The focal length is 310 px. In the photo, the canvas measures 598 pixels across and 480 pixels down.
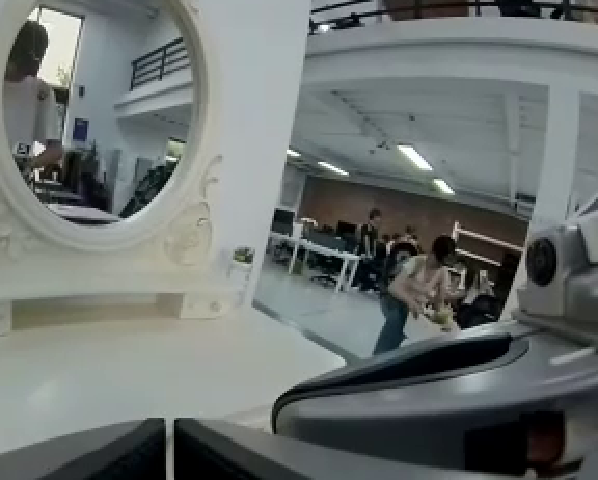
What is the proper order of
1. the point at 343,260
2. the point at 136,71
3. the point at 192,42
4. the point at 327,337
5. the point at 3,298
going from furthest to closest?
the point at 343,260 → the point at 327,337 → the point at 192,42 → the point at 136,71 → the point at 3,298

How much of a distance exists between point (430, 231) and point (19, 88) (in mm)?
6265

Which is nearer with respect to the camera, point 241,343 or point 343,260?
point 241,343

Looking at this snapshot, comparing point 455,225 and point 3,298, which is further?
point 455,225

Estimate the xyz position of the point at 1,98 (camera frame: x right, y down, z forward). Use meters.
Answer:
(-0.477, -0.271, 0.355)

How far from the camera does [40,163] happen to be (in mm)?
453

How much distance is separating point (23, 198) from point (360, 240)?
511.1 cm

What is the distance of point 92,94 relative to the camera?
525mm

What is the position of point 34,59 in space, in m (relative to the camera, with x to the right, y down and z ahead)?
(-0.447, -0.364, 0.403)

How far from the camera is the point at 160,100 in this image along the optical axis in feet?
2.155

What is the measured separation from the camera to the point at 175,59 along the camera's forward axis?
65.8 centimetres

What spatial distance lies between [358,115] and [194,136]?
432.2 centimetres

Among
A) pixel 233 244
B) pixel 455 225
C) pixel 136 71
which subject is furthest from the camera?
pixel 455 225

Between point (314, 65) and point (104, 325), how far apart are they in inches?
132.48

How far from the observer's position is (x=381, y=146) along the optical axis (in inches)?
200.96

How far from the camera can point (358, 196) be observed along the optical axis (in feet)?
18.991

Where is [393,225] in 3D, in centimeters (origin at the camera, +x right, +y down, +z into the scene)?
(164.7, -25.8, 584.1)

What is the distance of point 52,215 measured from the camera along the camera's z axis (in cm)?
47.2

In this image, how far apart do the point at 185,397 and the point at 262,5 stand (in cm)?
102.1

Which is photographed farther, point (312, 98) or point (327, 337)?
point (312, 98)

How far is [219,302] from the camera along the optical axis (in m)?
0.753

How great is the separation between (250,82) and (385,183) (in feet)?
17.656

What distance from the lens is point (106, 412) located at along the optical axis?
0.322m
